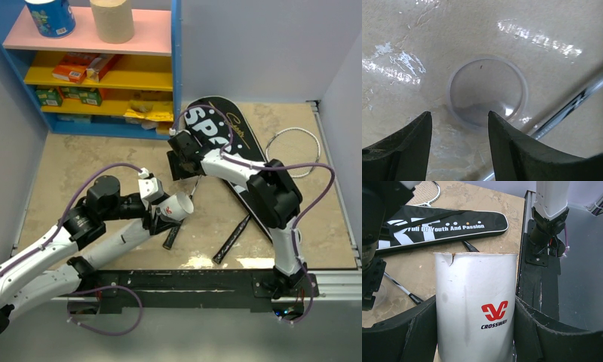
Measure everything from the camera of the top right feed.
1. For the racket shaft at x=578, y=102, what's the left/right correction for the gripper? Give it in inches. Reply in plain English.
Relative to the jaws, the side-to-side position of the racket shaft at x=578, y=102 is 3.6 inches to the right.
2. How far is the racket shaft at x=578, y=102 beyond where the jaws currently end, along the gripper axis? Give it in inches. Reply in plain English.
For the fingertips to be even with the racket shaft at x=578, y=102, the arm must advance 0.3 inches.
